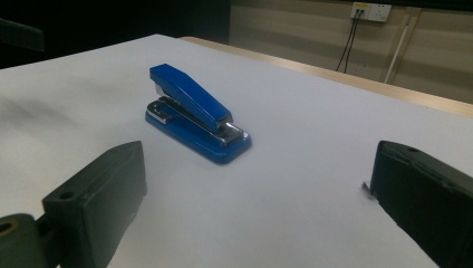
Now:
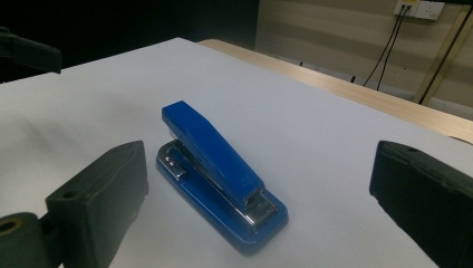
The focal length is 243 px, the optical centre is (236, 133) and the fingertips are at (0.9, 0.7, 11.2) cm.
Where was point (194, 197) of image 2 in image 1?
[178, 132]
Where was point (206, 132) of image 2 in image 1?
[186, 81]
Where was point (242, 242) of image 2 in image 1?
[215, 155]
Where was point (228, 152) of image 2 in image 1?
[203, 93]
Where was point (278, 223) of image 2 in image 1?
[244, 144]
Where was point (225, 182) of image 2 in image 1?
[202, 112]
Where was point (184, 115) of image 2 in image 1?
[168, 71]
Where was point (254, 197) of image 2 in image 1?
[225, 127]
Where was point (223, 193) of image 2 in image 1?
[201, 126]
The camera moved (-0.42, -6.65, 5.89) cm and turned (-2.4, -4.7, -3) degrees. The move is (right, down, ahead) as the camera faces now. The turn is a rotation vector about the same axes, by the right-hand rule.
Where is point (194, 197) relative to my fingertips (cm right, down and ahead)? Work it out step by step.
Same point in image 1: (178, 132)
Lens distortion: small
Without the rotation = (178, 132) rotated by (2.4, 4.7, 3) degrees = (199, 119)
Parallax in y = 119 - 197 = -78 px
Pixels from centre = 119 - 133 = -14 px
Depth = (focal length * move down - pixels from centre * move ahead) / parallax = (243 * (-6.65) - (-14) * 5.89) / (-78) = (-1615.95 - (-82.46)) / (-78) = -1533.49 / (-78) = 19.7 cm
Right of the camera = (x - centre x) * depth / focal length = (194 - 236) * 19.7 / 243 = -3.4 cm
Down from the camera = (y - centre y) * depth / focal length = (197 - 133) * 19.7 / 243 = 5.2 cm
Offset = (right, down, depth) - fingertips = (-3.4, 5.2, 19.7) - (0.9, 0.7, 11.2) = (-4.3, 4.5, 8.5) cm
Would the fingertips close on that exact spot? no
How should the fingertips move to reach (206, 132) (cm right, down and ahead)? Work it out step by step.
Same point in image 1: (186, 81)
Lens distortion: small
Without the rotation = (186, 81) rotated by (2.4, 4.7, 3) degrees = (209, 69)
Parallax in y = 69 - 132 = -63 px
Pixels from centre = 69 - 133 = -64 px
Depth = (focal length * move down - pixels from centre * move ahead) / parallax = (243 * (-6.65) - (-64) * 5.89) / (-63) = (-1615.95 - (-376.96)) / (-63) = -1238.99 / (-63) = 19.7 cm
Right of the camera = (x - centre x) * depth / focal length = (206 - 236) * 19.7 / 243 = -2.4 cm
Down from the camera = (y - centre y) * depth / focal length = (132 - 133) * 19.7 / 243 = -0.1 cm
Offset = (right, down, depth) - fingertips = (-2.4, -0.1, 19.7) - (0.9, 0.7, 11.2) = (-3.3, -0.8, 8.5) cm
Would the fingertips close on that exact spot? no
